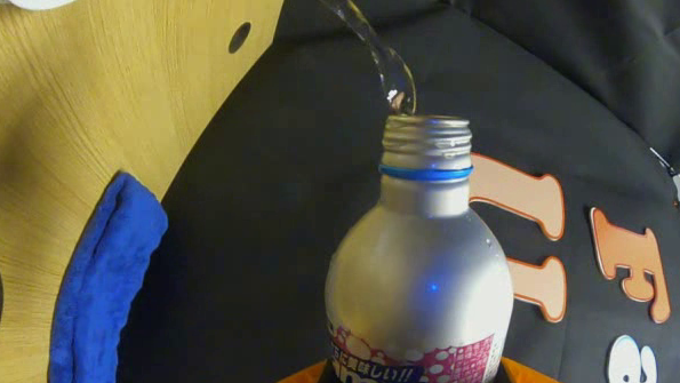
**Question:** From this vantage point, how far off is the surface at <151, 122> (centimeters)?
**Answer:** It's 39 centimeters away.

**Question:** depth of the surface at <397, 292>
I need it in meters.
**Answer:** Around 0.09 meters.

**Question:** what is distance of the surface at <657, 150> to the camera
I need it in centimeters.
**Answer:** Looks like 94 centimeters.

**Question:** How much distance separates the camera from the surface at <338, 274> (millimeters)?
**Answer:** It's 105 millimeters away.

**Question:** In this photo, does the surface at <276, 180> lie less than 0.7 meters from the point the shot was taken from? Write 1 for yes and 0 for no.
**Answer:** 1

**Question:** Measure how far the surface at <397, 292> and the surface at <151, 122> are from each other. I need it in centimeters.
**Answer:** Around 40 centimeters.

